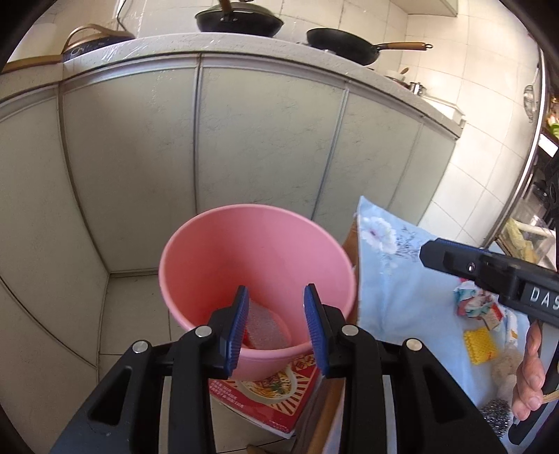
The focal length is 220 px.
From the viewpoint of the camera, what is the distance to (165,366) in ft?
0.207

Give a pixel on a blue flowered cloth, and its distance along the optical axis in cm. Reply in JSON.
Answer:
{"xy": [401, 290], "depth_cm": 24.7}

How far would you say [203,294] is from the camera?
322 millimetres

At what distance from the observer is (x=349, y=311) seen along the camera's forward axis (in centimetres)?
20.4

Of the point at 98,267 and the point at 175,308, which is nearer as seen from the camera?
the point at 175,308

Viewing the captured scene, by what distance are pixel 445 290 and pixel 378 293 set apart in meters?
0.150

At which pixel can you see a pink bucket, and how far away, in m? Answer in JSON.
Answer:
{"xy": [256, 244], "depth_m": 0.354}

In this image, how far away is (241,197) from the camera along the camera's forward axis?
0.624m

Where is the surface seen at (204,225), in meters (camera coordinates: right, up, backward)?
(-0.101, 0.016, -0.285)

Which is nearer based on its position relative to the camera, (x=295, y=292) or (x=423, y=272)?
(x=423, y=272)

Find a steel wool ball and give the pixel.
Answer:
[498, 416]

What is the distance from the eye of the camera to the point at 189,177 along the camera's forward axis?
0.527 metres

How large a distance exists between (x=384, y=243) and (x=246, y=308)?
0.284m

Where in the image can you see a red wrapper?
(247, 341)

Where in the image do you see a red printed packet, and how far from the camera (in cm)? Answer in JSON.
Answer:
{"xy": [279, 388], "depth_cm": 32.1}

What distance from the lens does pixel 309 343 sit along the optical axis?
0.560 ft

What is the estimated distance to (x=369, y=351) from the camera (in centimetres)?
6.4

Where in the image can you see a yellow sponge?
(480, 346)

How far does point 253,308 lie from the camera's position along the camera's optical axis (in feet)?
1.382

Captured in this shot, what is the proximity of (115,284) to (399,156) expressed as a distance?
1.204 metres

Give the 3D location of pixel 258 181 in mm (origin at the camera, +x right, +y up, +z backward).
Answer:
(-55, 163, -607)

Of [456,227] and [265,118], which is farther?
[456,227]

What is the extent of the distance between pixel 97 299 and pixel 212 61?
0.766 m
